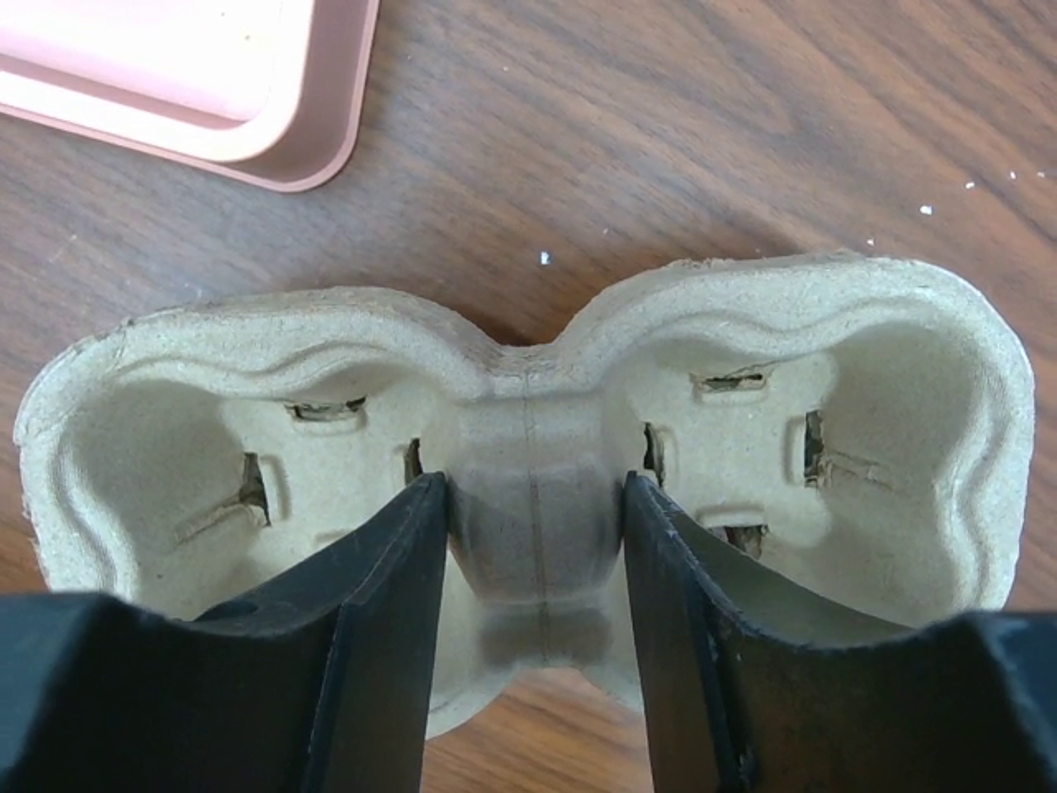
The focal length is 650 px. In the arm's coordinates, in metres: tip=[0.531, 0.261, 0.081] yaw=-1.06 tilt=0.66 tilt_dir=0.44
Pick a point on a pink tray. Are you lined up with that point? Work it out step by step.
Pink tray: at (240, 90)
Going straight down, the gripper lands at: (535, 484)
Error right in the picture ≈ -0.073 m
Error up in the picture ≈ 0.093 m
Picture right, in the arm's axes = (cos(yaw), sin(yaw)) = (cos(-1.06), sin(-1.06)) = (0.489, -0.872)
Picture up, in the arm's axes = (-sin(yaw), cos(yaw)) = (0.872, 0.489)
Move = error right × picture right + error up × picture up = -0.073 × (0.489, -0.872) + 0.093 × (0.872, 0.489) = (0.045, 0.109) m
New position = tip + move = (0.531, 0.261) + (0.045, 0.109) = (0.576, 0.370) m
Distance to move = √(0.045² + 0.109²) = 0.118 m
Lined up (within 0.02 m)? 0.118 ≥ 0.02, so no
